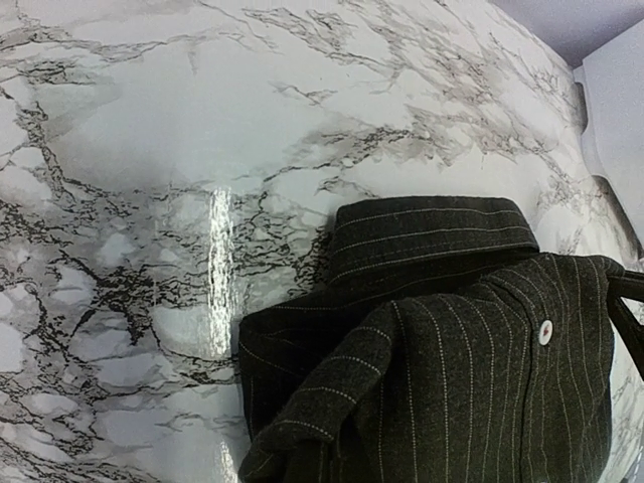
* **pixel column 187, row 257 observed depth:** 5.2 inches
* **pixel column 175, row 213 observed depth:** 5.2 inches
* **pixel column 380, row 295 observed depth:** 5.7 inches
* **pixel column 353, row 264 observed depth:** 5.6 inches
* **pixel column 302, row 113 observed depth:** 6.5 inches
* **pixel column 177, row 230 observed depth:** 5.2 inches
